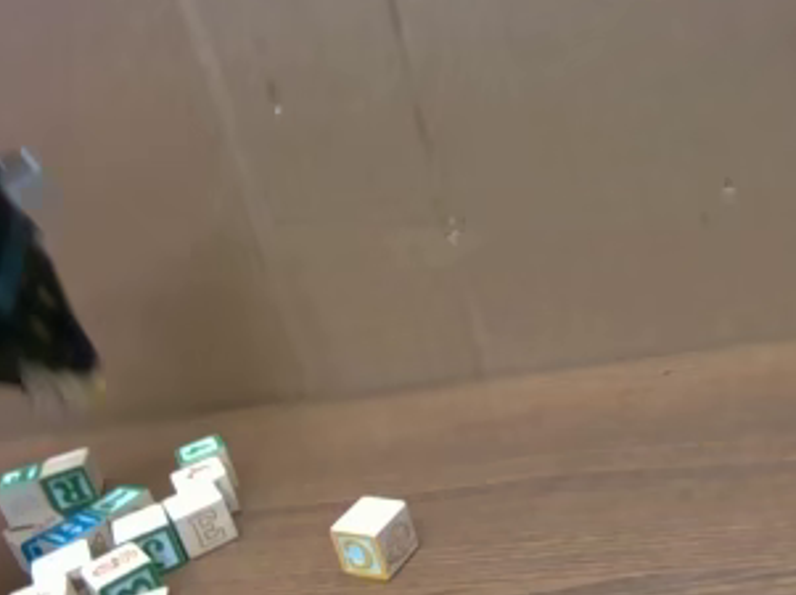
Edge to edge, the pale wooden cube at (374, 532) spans 4.6 centimeters.
